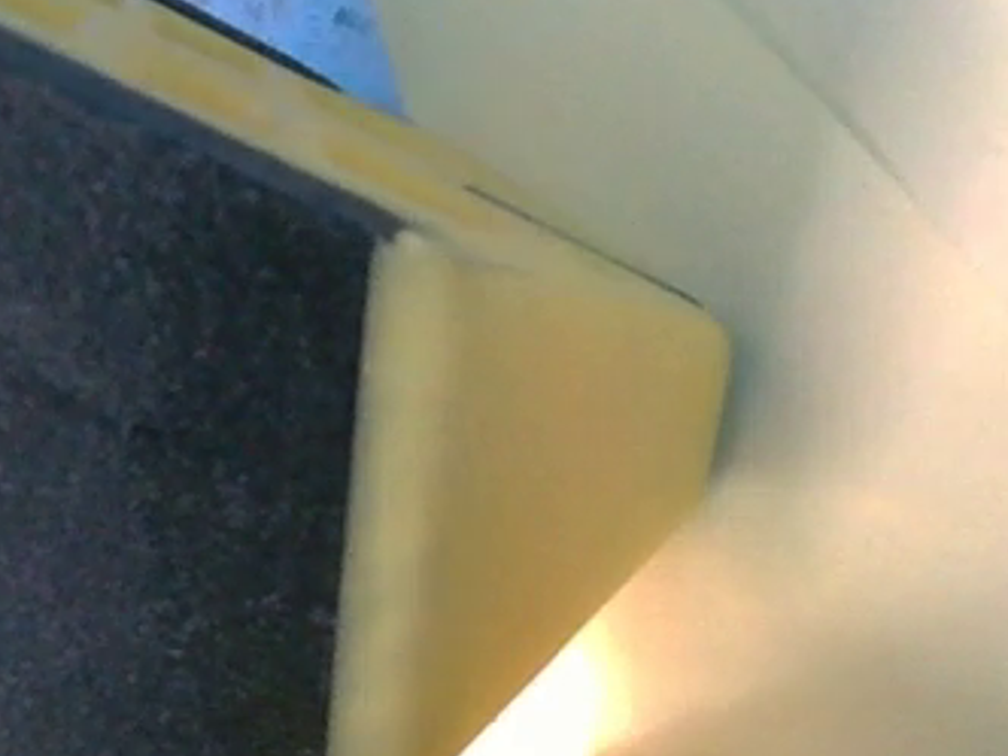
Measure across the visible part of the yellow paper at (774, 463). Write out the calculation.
Real size: about 4.1 cm
Endpoints: (586, 635), (979, 277)
Size in the image = sqrt((979 - 586)^2 + (635 - 277)^2) = 532 px
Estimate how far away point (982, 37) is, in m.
0.08
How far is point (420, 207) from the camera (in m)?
0.06
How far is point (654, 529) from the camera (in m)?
0.08
